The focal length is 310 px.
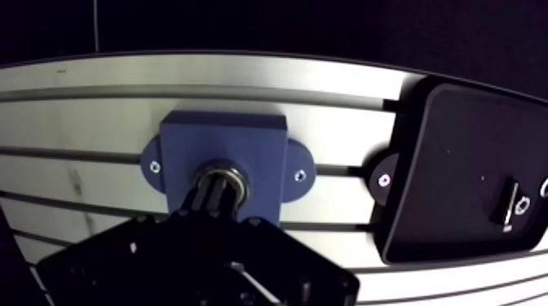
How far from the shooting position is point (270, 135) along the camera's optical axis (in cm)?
17.6

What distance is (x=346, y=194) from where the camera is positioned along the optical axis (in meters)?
0.223

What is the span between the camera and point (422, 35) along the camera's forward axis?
6.77 inches

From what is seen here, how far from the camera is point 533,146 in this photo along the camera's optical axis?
0.654 feet

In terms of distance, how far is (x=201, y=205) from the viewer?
0.478 feet

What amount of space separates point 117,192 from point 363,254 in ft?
0.683

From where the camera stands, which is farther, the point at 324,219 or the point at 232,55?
the point at 324,219

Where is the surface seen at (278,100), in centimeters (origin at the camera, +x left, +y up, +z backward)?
(-0.5, 3.9, -19.6)

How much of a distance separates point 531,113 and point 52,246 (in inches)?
18.11

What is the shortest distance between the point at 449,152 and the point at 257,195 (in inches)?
5.64

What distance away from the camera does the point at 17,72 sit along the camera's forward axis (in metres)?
0.177

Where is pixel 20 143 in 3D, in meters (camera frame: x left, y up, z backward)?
(0.213, 0.015, -0.203)

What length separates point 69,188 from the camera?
8.75 inches

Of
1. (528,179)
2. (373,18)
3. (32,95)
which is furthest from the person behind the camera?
(528,179)

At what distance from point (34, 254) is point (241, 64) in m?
0.306

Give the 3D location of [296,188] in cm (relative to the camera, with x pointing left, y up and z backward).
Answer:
(-1.7, -1.8, -20.8)

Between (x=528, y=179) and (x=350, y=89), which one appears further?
(x=528, y=179)

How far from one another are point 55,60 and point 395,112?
0.242 meters

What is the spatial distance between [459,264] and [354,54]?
0.781 feet

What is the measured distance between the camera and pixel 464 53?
17.5cm

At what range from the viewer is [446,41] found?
0.173 m

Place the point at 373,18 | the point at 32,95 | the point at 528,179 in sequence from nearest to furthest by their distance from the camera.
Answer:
the point at 373,18
the point at 32,95
the point at 528,179

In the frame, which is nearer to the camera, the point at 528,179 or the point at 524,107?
the point at 524,107
